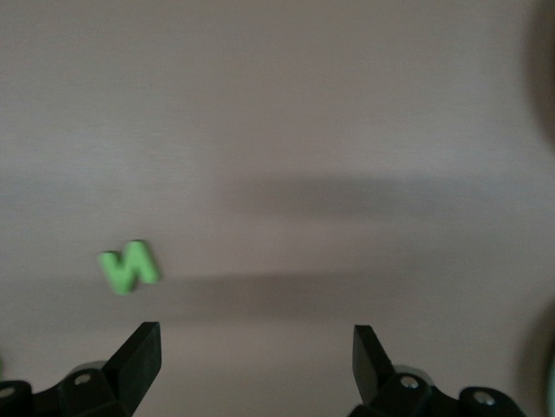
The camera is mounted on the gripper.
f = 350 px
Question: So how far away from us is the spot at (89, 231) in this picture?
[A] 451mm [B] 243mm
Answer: B

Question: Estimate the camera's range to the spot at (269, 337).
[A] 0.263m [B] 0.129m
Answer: A

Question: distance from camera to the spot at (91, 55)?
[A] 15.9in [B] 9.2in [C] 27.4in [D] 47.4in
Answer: B

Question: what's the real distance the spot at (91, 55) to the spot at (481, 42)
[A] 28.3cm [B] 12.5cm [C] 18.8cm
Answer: A

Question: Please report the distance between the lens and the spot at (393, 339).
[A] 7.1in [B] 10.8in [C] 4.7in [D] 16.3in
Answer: B

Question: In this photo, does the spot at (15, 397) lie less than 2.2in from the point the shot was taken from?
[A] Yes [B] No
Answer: B

